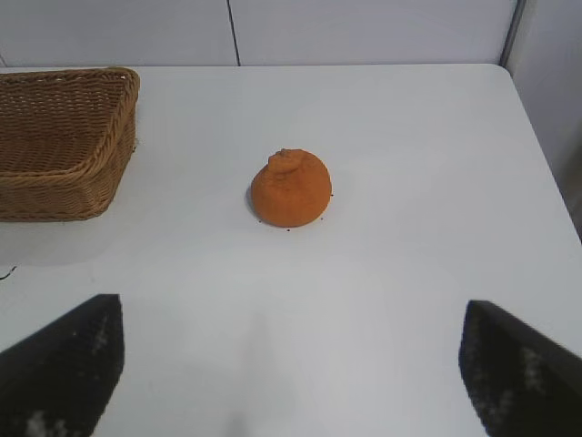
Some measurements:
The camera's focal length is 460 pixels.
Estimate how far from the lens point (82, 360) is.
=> Roughly 3.9 inches.
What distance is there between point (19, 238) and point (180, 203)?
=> Roughly 6.3 inches.
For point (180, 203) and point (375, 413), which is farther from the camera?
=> Point (180, 203).
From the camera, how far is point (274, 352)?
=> Roughly 14.7 inches.
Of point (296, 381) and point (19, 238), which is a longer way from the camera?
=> Point (19, 238).
